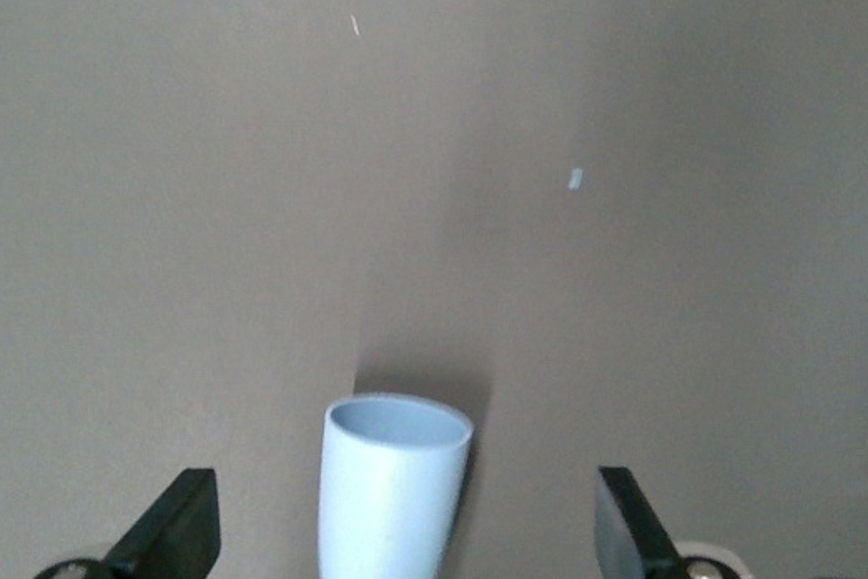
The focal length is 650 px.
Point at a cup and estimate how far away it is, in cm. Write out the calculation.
Pixel: (391, 513)
Edge pixels: (318, 507), (455, 522)
Size in pixels = sqrt((455 - 318)**2 + (522 - 507)**2) = 138 px
Real size ~ 7.4 cm
Distance from the camera = focal length * real size / size in pixels = 650 * 7.4 / 138 = 34.9 cm
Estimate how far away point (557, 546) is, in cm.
38.0
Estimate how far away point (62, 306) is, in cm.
36.7
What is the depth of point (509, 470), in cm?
38.0
